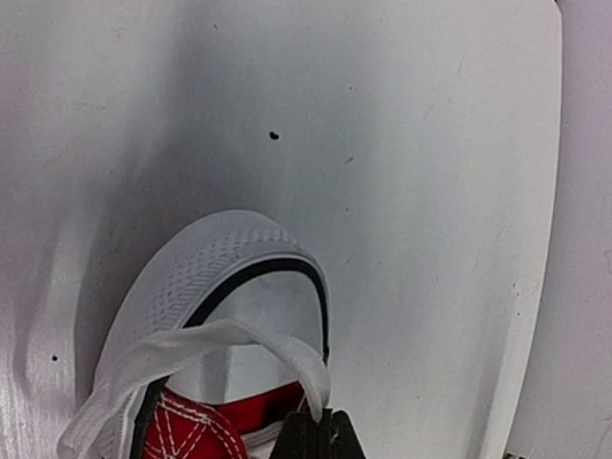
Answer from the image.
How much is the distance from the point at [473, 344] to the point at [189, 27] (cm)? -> ~35.9 cm
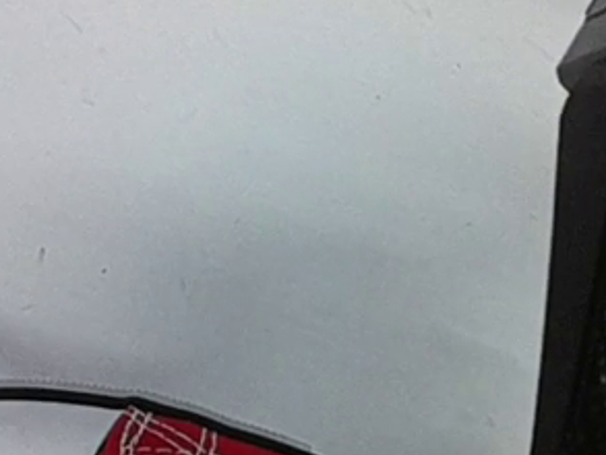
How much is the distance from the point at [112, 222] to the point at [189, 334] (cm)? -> ~5.4 cm
